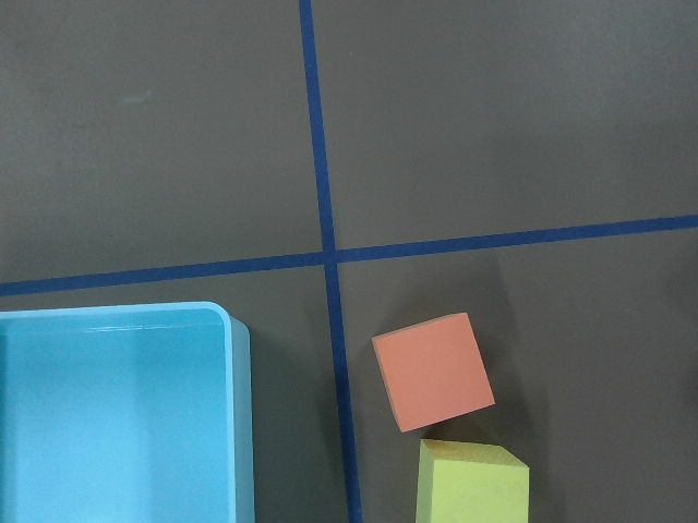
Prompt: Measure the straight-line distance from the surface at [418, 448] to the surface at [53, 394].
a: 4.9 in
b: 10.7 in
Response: b

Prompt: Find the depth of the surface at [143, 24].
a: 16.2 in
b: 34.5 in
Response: a

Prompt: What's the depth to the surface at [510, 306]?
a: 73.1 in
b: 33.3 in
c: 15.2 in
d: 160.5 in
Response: c

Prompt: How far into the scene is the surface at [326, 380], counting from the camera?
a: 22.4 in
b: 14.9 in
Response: b

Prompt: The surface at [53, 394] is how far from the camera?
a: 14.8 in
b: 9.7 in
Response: a

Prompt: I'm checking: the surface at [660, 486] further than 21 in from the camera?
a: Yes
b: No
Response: b

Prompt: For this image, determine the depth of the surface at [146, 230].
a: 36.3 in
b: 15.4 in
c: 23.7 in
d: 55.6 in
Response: b

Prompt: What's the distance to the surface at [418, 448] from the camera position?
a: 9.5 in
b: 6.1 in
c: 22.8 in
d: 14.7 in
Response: d

